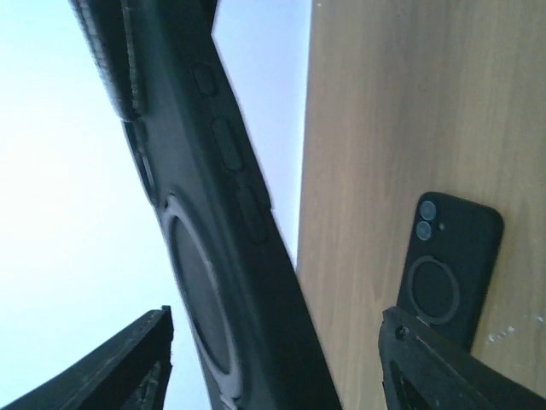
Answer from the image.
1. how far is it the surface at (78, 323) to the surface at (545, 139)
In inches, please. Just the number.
24
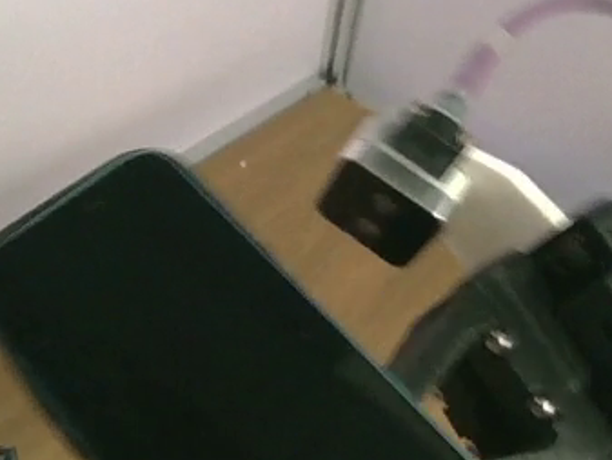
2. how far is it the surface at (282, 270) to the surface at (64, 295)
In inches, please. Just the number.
2
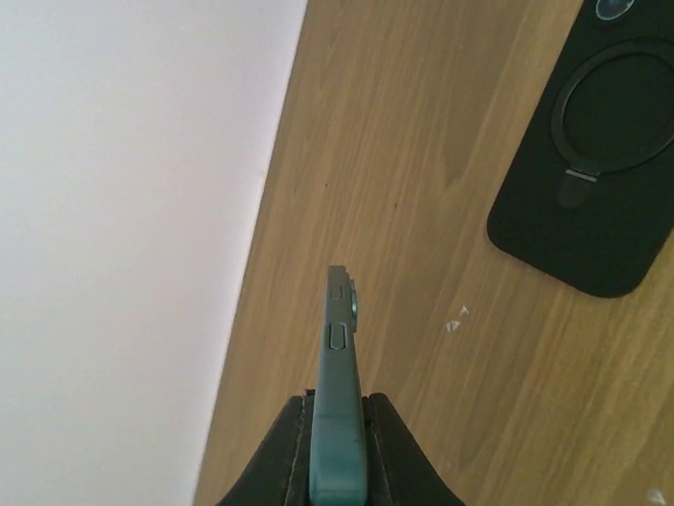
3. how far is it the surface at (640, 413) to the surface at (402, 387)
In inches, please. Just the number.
5
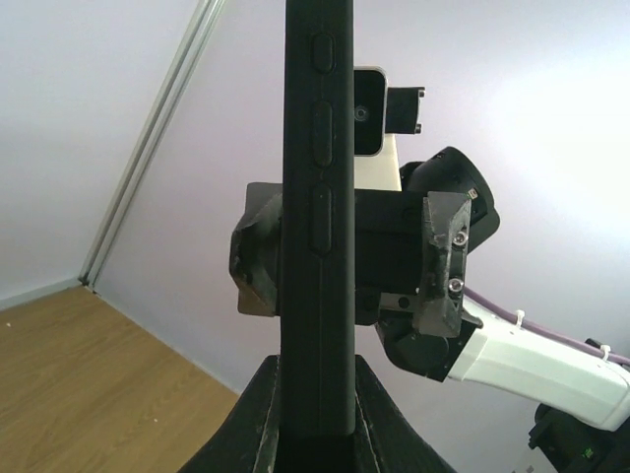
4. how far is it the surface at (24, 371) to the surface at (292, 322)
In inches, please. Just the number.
26
